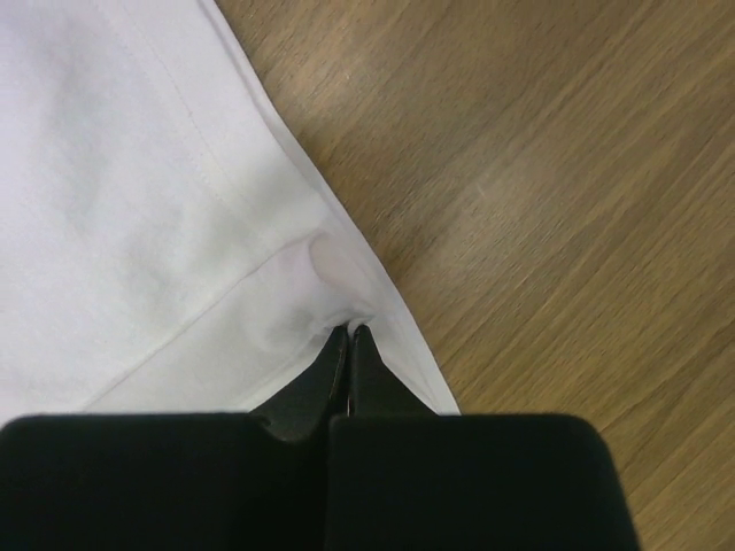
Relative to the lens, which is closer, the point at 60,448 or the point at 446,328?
the point at 60,448

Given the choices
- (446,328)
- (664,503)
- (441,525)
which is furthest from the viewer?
(664,503)

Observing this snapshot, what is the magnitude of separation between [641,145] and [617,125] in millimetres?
12

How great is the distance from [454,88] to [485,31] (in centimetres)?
1.9

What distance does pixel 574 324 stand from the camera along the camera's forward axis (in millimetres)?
170

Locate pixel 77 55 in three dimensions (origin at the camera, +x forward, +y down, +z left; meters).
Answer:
(0.128, -0.064, 0.084)

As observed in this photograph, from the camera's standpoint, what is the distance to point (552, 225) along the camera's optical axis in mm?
158

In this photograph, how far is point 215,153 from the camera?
0.14 m

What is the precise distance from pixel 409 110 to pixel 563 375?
116mm

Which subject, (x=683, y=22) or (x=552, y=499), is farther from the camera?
(x=683, y=22)

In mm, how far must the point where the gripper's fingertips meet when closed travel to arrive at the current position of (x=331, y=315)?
11

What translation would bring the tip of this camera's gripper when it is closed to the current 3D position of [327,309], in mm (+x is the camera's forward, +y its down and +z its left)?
(4, -9, 8)

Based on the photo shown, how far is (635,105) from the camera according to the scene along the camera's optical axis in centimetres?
15.0

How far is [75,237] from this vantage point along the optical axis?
0.14m

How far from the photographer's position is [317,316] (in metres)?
0.15

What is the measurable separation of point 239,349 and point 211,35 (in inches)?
3.90

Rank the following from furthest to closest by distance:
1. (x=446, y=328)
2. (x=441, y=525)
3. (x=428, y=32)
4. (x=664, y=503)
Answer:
(x=664, y=503)
(x=446, y=328)
(x=428, y=32)
(x=441, y=525)

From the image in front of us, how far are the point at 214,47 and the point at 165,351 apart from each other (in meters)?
0.10

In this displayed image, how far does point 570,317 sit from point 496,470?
0.15m

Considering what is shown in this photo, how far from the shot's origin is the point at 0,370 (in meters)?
0.15

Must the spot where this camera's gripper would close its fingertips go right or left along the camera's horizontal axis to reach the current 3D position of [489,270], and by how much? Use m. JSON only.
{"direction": "right", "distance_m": 0.049}

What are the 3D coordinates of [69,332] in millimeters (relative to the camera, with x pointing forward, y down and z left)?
(148, 18, 100)

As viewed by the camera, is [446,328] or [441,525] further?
[446,328]

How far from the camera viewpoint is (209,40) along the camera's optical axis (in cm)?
13.1

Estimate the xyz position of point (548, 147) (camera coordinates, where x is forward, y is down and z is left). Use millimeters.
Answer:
(151, -44, -60)

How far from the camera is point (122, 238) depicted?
0.14 metres

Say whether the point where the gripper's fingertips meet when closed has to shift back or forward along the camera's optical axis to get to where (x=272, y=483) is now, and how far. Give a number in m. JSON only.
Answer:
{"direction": "back", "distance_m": 0.103}
